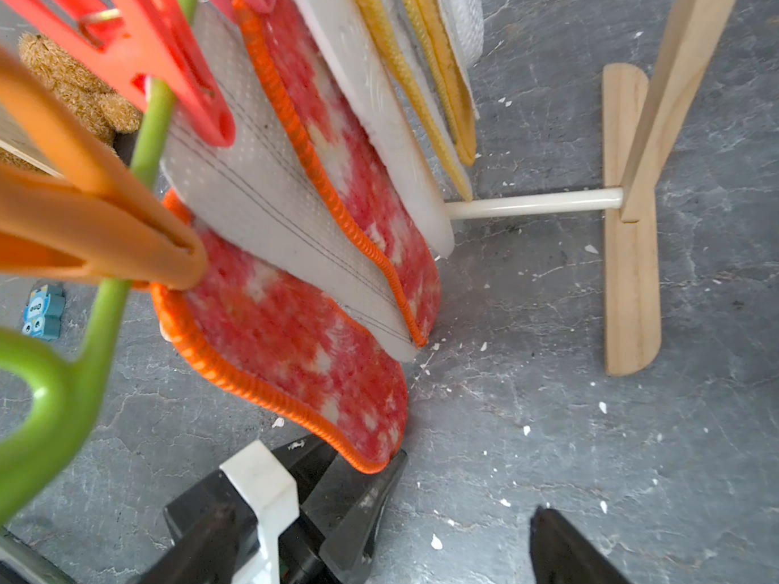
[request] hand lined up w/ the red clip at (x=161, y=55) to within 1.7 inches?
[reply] Nope
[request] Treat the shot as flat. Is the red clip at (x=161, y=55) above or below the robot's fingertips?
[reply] Above
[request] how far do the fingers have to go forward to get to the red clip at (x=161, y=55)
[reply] 3 centimeters
